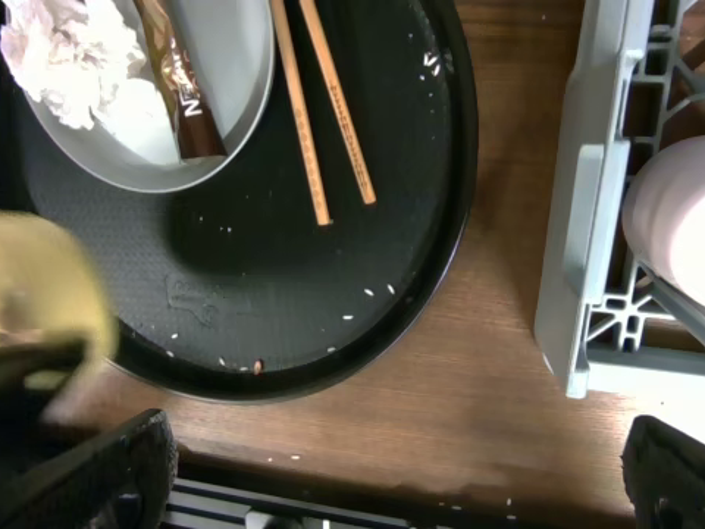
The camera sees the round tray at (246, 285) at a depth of 34.3cm.
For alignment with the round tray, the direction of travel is left.
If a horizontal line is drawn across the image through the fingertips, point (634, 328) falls above it.
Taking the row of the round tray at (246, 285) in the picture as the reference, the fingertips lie below it.
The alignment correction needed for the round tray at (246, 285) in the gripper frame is 11.0cm to the left and 8.6cm down.
